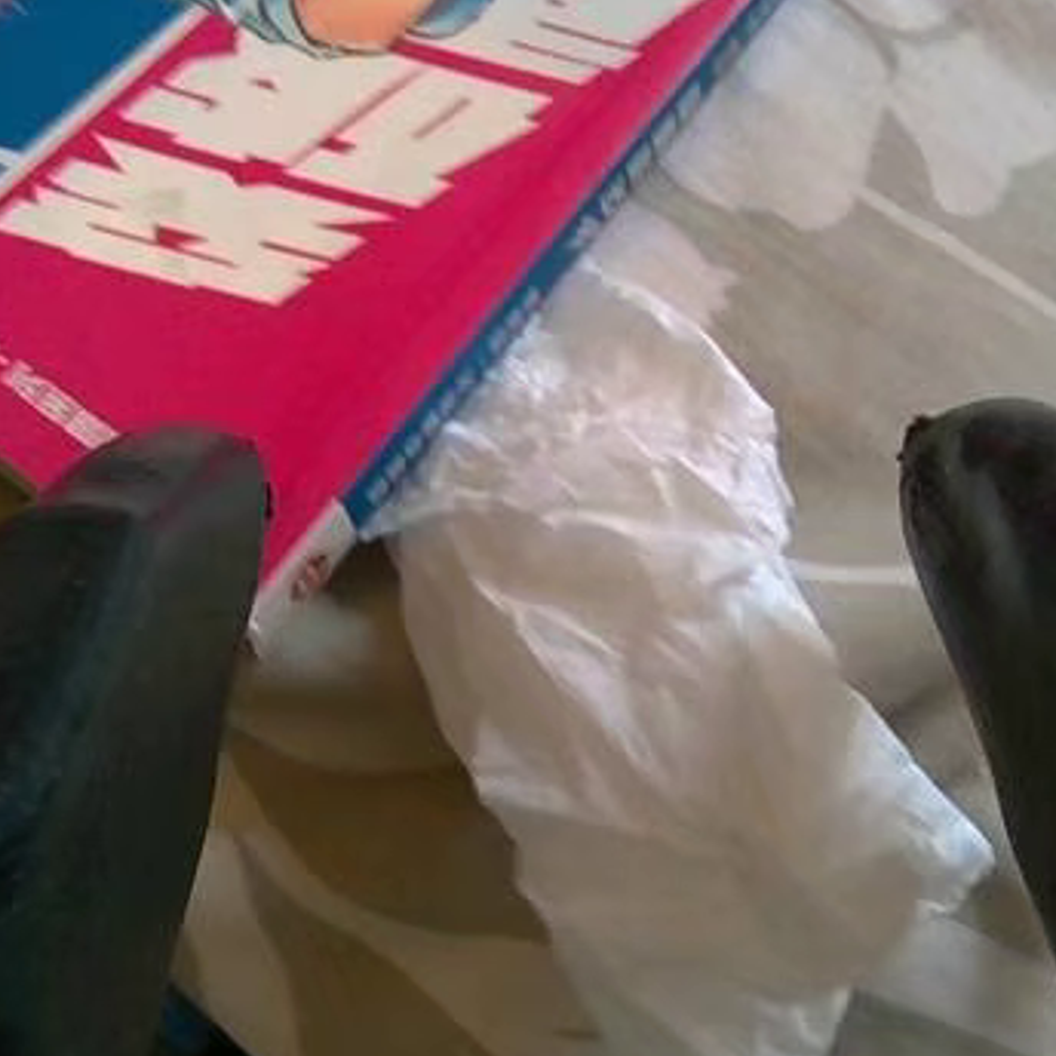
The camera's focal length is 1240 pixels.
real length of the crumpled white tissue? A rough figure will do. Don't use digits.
eight centimetres

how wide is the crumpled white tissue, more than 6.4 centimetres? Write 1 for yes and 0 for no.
0

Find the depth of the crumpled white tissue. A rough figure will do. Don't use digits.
twelve centimetres

